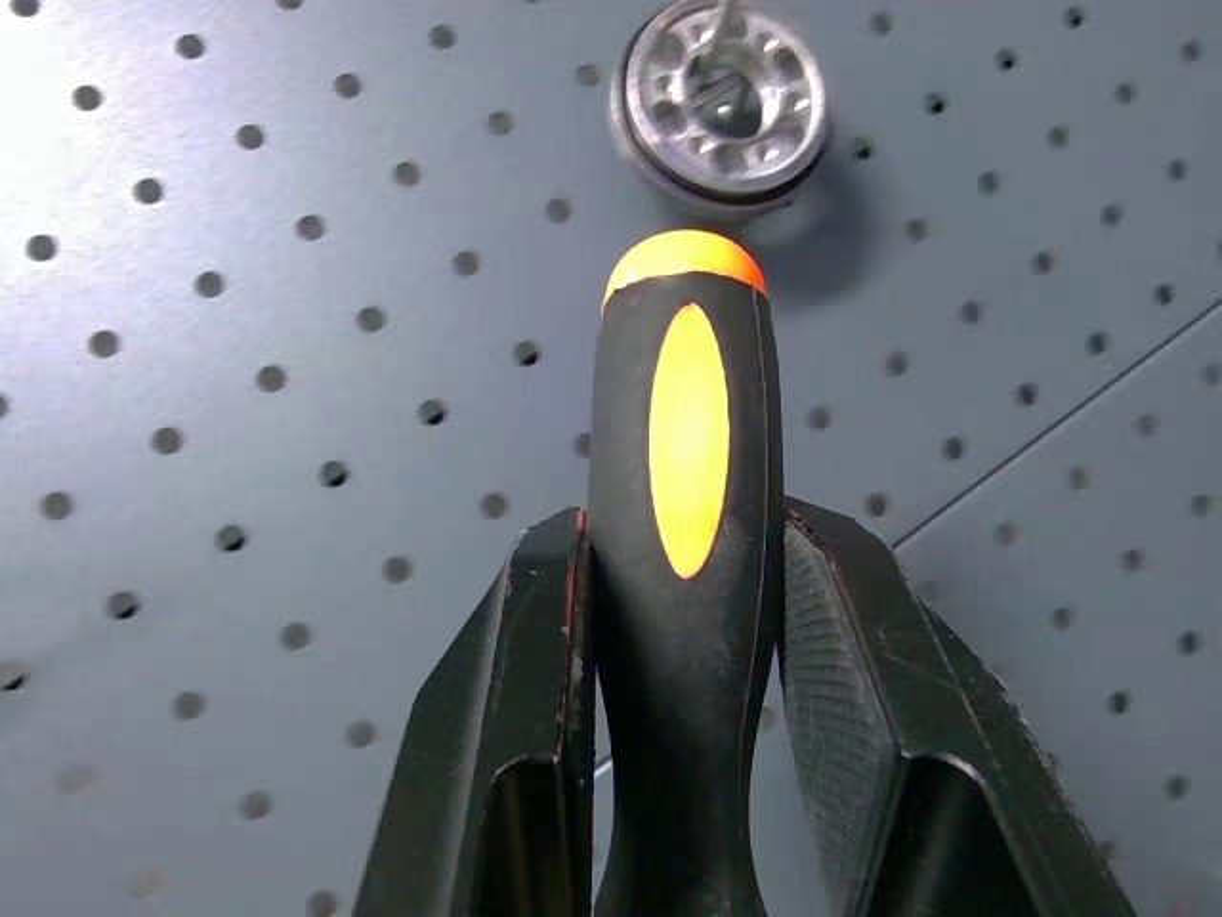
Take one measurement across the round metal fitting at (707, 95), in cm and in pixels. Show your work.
Physical size ≈ 4.9 cm
Endpoints: (627, 55), (820, 152)
Size in pixels = √((820 - 627)² + (152 - 55)²) = 216 px
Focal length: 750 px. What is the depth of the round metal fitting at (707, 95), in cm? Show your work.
Distance = focal length × physical size / size in pixels = 750 × 4.9 / 216 = 17.0 cm
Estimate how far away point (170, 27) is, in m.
0.179
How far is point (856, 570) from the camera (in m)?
0.079
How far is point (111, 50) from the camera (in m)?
0.177
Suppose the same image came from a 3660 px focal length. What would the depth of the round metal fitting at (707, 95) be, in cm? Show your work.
Distance = focal length × physical size / size in pixels = 3660 × 4.9 / 216 = 83.0 cm
